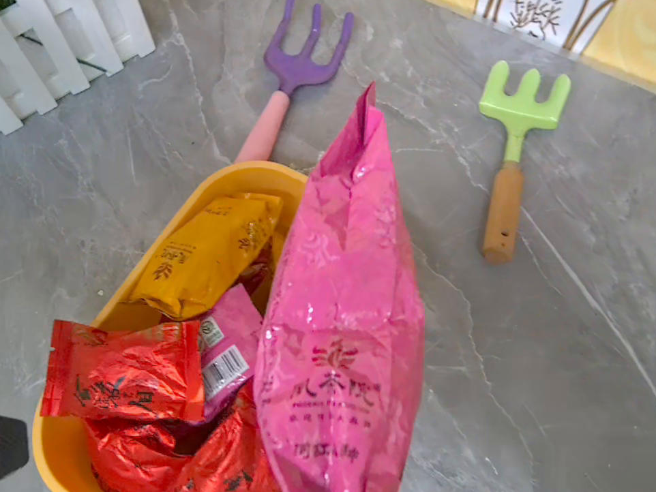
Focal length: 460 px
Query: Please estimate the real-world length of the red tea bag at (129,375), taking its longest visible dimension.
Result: 9.1 cm.
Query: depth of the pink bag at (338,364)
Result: 9.7 cm.
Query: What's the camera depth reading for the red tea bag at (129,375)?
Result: 25.7 cm.
